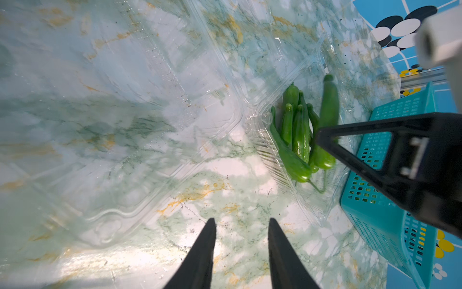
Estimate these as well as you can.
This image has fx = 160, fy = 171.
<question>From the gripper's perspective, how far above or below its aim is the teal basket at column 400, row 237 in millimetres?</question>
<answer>down: 136 mm</answer>
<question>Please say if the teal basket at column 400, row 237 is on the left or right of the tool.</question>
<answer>right</answer>
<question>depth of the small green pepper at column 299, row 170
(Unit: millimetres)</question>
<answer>approximately 220 mm</answer>
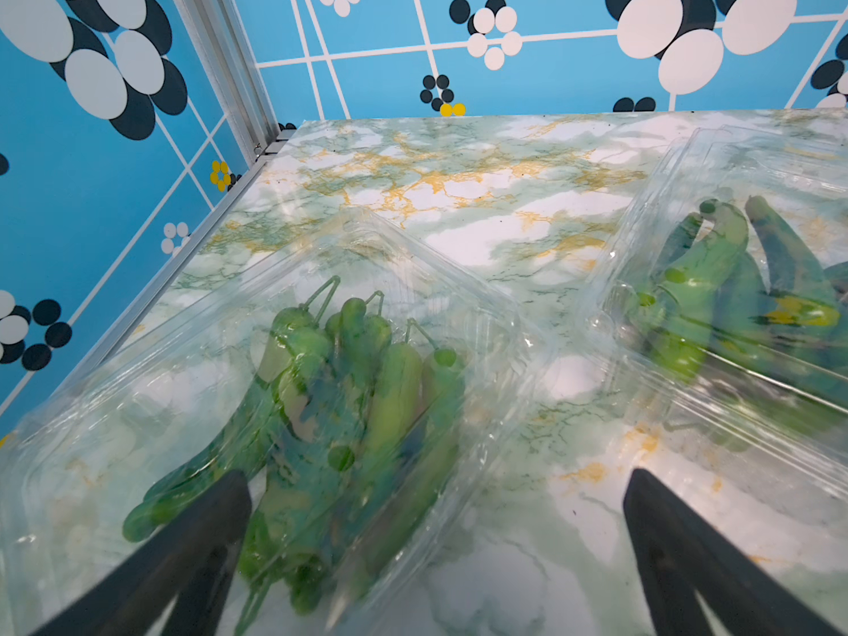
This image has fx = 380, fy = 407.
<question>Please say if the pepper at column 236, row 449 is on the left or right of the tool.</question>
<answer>left</answer>
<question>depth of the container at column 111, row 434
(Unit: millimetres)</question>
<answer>approximately 205 mm</answer>
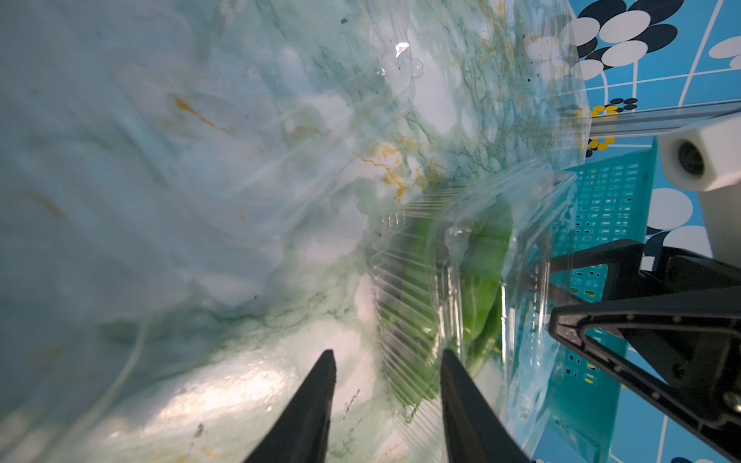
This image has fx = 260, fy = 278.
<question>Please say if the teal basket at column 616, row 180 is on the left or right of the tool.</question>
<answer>right</answer>
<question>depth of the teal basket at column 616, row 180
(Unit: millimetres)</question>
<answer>approximately 314 mm</answer>
